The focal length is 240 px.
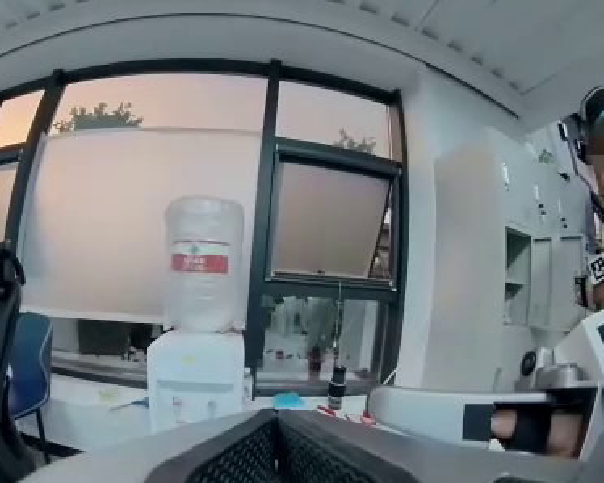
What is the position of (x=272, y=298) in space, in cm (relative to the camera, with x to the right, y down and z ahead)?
(-18.6, 35.3, 148.8)

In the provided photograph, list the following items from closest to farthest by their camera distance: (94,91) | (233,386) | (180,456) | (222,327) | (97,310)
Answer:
(180,456)
(233,386)
(222,327)
(97,310)
(94,91)

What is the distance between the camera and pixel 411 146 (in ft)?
5.356

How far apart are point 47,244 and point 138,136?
976 mm

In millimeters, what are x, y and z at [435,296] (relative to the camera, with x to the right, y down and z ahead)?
(717, 269, 1214)

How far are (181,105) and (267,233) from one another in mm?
1100

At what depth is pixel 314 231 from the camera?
60.58 inches

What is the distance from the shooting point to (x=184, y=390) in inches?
22.84

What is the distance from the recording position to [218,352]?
2.052 ft

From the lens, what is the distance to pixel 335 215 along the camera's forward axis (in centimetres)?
158.3

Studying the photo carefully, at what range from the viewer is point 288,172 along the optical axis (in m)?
1.542

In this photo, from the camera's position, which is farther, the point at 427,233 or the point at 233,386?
the point at 427,233

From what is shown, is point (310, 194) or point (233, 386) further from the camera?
point (310, 194)

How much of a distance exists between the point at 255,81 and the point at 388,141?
3.382 feet

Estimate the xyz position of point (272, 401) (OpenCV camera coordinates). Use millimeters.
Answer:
(-153, 896, 1170)

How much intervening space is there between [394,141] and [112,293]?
7.133 feet

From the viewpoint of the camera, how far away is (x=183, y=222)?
2.351 ft

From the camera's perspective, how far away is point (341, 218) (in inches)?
62.64

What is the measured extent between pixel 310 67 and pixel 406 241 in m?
1.404

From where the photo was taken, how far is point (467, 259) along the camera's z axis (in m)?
1.066

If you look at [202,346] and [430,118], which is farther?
[430,118]

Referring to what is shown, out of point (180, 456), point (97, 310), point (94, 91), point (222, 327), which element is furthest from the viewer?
point (94, 91)

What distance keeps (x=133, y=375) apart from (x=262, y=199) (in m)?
1.323
